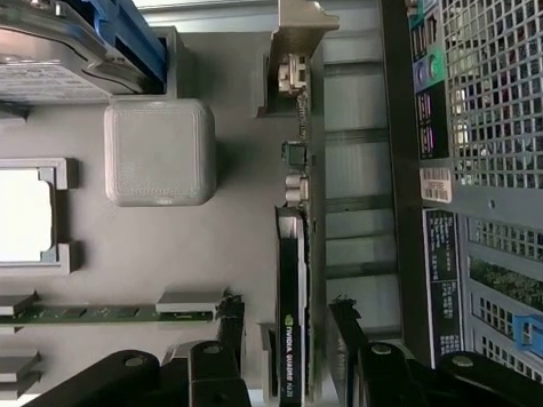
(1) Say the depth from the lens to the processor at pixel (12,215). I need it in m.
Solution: 0.240 metres
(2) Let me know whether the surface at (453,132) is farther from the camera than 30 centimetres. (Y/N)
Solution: N
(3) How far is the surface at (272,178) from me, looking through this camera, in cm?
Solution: 26.1 centimetres
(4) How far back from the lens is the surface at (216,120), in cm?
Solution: 25.7 centimetres
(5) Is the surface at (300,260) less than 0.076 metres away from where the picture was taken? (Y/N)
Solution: N
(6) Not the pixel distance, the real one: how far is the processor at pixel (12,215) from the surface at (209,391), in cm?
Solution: 20.0 centimetres
